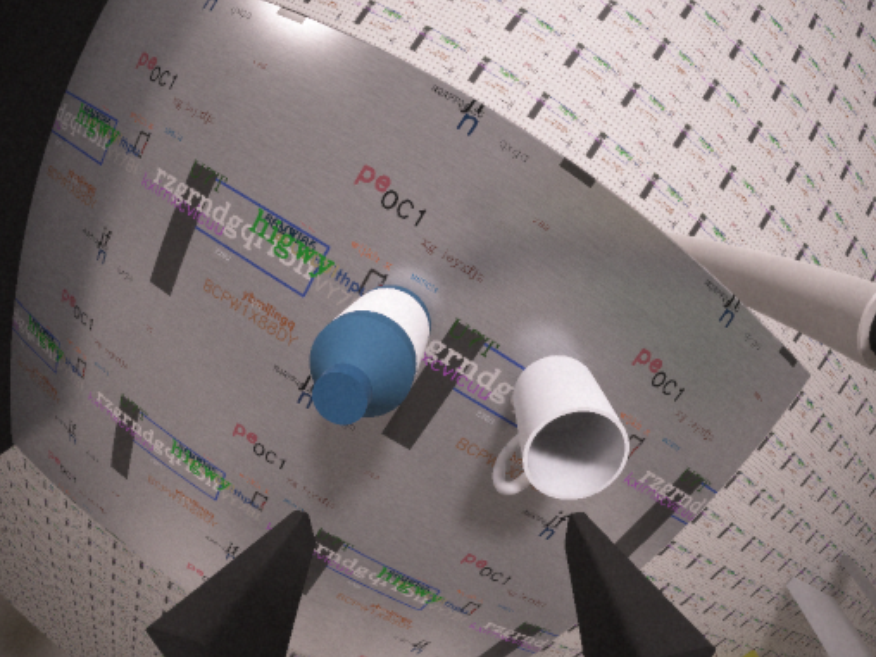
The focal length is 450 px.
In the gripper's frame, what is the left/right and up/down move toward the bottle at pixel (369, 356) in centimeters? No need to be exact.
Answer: Left by 4 centimetres and up by 2 centimetres.
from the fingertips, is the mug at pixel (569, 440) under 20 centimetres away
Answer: No.
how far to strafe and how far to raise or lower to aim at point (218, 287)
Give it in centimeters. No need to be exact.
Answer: Left by 21 centimetres and up by 4 centimetres.
